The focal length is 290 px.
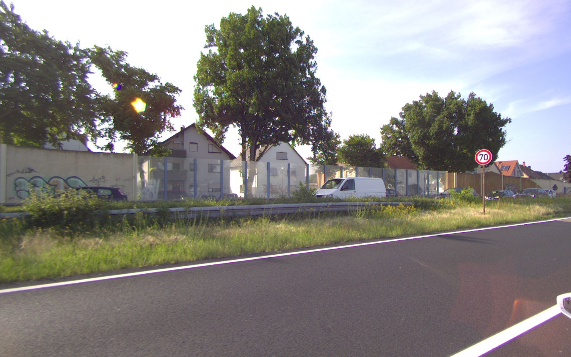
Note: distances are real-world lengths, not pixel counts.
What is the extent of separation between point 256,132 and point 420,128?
23446mm

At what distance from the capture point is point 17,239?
573 centimetres

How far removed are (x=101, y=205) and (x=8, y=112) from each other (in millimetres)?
18804

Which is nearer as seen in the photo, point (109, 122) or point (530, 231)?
point (530, 231)

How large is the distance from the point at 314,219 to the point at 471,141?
38957mm

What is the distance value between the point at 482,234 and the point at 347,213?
4.10 meters

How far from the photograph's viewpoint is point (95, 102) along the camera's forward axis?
18.9m

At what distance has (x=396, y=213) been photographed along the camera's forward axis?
10819 mm

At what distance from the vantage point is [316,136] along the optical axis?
29067 mm

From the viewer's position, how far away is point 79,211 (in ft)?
22.2

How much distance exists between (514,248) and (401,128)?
40.1 m

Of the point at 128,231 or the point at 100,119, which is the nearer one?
the point at 128,231

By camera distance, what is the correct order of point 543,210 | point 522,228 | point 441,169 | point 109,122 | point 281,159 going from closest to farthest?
point 522,228
point 543,210
point 109,122
point 441,169
point 281,159

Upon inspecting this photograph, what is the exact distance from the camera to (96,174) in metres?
17.3

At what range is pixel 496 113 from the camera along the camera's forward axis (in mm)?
37039

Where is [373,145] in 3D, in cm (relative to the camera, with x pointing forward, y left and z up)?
(3285, -957, 380)

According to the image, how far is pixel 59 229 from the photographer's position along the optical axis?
6179 mm

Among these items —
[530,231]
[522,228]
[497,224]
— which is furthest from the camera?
[497,224]

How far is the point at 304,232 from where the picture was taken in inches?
295

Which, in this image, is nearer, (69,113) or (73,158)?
(73,158)

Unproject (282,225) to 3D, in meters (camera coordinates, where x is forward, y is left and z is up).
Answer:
(8.15, 0.16, -1.20)

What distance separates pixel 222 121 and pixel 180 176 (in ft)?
51.6

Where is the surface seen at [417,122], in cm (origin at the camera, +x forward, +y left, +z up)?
(3975, -1767, 763)
